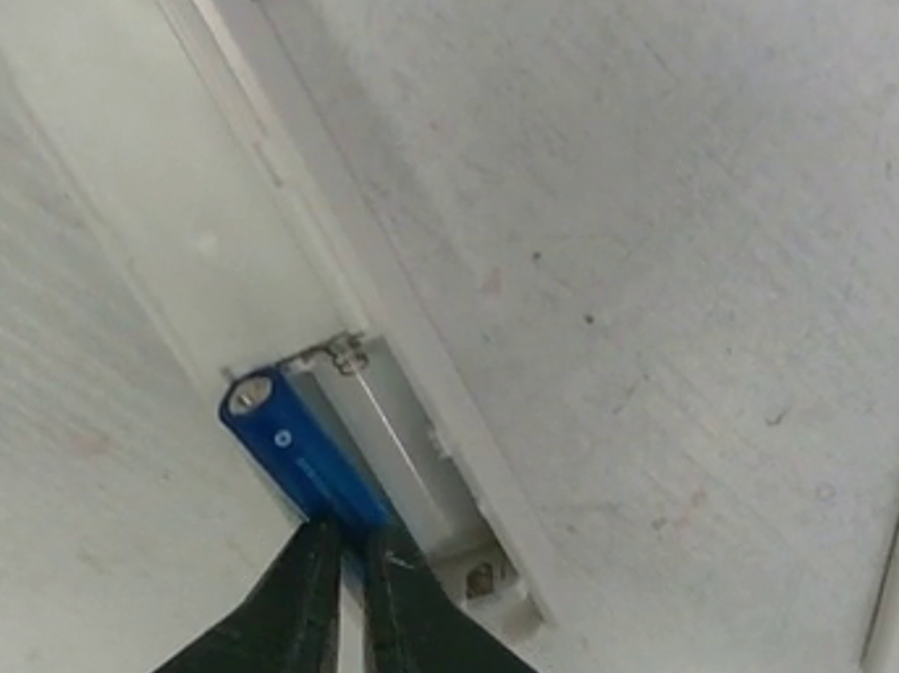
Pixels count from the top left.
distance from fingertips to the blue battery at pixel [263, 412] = 27 mm.
